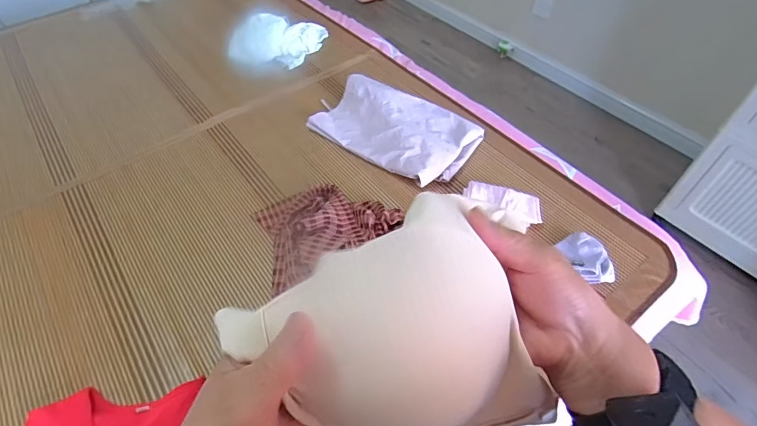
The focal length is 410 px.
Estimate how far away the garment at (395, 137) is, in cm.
91.2
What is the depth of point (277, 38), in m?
1.08
